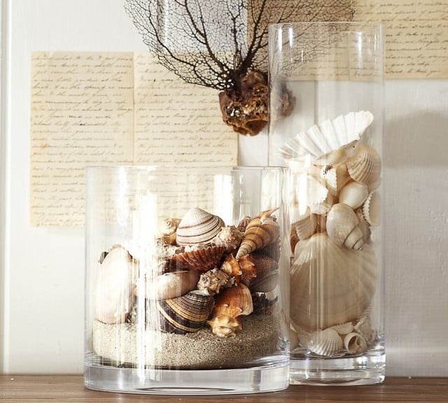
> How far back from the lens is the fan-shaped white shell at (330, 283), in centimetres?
115.9 centimetres.
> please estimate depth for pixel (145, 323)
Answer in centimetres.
108.5 centimetres.
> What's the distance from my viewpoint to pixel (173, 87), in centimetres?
132.1 centimetres.
